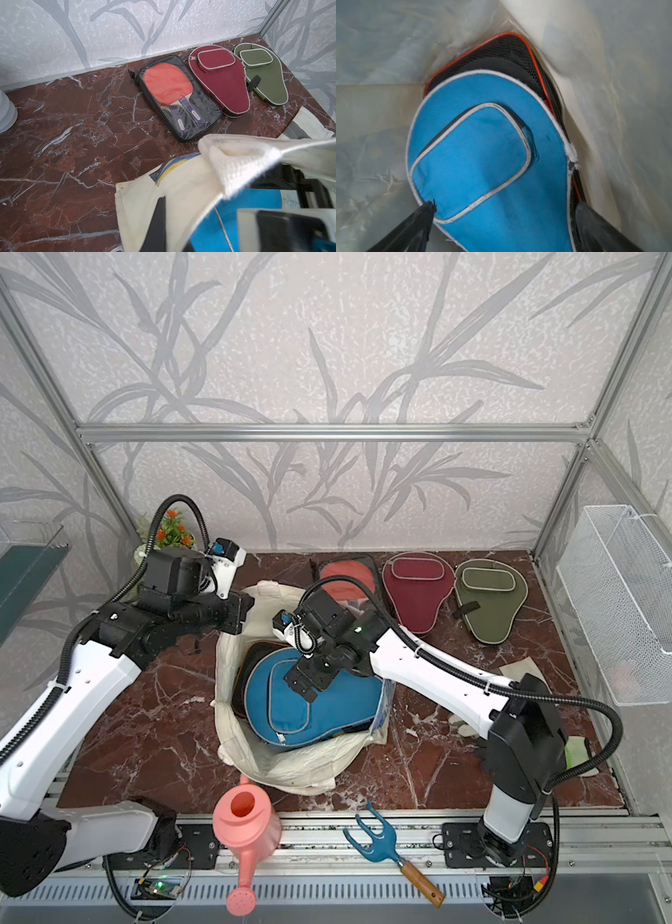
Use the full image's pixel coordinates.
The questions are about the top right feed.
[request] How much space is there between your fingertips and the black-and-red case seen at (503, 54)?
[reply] The separation between the fingertips and the black-and-red case seen at (503, 54) measures 0.14 m.
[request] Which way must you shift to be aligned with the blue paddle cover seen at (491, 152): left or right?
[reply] To center on the blue paddle cover seen at (491, 152), the arm must translate left.
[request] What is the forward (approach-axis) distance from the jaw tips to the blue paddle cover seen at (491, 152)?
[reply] The remaining forward travel before the fingers are even with the blue paddle cover seen at (491, 152) is 0.06 m.
